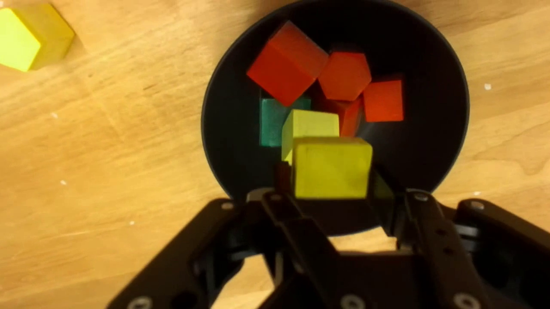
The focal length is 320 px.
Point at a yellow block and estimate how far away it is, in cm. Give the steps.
Position in the image: (333, 159)
Endpoints: (293, 168), (370, 168)
Size in pixels = 370 − 293 = 77 px
Physical size ≈ 3.8 cm
Distance from the camera = focal length × physical size ÷ size in pixels = 320 × 3.8 ÷ 77 = 15.8 cm
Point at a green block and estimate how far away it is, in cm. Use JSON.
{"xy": [273, 112], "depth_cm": 23.3}
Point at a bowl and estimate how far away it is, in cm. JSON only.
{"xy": [417, 143], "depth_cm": 24.0}
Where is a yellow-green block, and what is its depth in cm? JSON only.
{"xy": [308, 123], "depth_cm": 20.5}
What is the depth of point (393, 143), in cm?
25.6
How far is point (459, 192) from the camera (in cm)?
30.2
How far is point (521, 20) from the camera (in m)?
0.227
